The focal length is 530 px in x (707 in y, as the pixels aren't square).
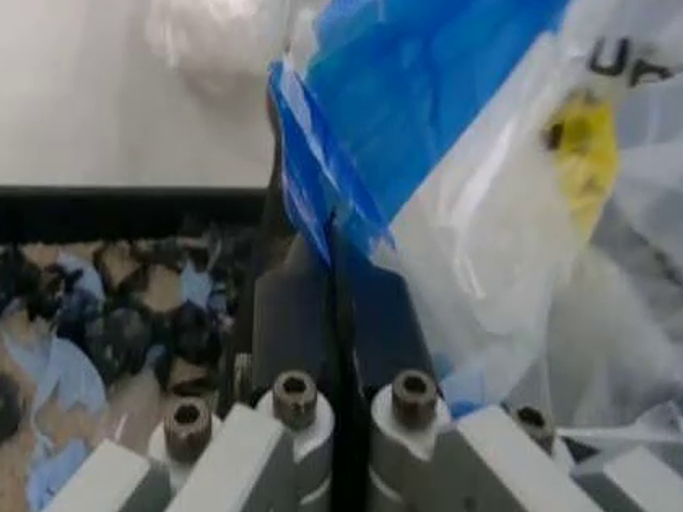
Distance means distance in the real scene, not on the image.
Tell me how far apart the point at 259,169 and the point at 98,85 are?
0.20 metres

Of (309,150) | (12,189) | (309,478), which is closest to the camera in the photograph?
(309,478)

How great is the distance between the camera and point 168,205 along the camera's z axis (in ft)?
1.79

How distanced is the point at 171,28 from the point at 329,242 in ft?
1.01

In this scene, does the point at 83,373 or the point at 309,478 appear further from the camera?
the point at 83,373

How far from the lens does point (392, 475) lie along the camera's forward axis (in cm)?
8.3

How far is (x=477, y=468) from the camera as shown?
71mm

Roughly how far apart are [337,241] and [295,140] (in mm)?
20

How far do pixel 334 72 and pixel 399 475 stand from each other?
0.227 feet

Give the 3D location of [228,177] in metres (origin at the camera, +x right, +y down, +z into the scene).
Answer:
(-0.127, -0.066, 0.586)

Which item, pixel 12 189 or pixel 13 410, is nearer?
pixel 13 410

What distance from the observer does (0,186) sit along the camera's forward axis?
0.44 m

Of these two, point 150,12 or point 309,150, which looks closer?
point 309,150

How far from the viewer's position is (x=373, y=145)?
4.85 inches

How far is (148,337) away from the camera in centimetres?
45.0

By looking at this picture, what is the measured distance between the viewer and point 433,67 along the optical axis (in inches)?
4.76

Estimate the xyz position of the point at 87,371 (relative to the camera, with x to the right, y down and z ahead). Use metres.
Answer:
(-0.202, 0.069, 0.397)

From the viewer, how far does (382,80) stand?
121 millimetres

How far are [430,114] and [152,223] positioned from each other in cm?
47.3

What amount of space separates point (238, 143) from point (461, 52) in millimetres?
474

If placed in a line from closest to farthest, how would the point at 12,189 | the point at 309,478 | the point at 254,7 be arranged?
the point at 309,478 < the point at 254,7 < the point at 12,189

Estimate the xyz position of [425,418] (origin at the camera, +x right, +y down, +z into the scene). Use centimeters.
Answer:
(1.3, 1.9, 8.3)

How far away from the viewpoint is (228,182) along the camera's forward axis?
590 mm
